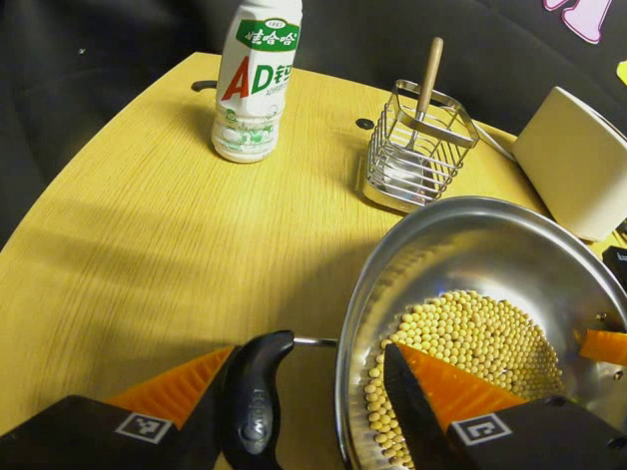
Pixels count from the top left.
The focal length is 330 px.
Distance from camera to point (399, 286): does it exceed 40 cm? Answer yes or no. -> no
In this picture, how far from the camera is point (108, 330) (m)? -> It's roughly 0.152 m from the lens.
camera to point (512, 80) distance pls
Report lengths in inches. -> It's 21.6 in away.
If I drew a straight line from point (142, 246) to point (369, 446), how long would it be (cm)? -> ~20.0 cm
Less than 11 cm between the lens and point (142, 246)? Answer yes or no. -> no
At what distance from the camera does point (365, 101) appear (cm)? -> That's 44.9 cm.
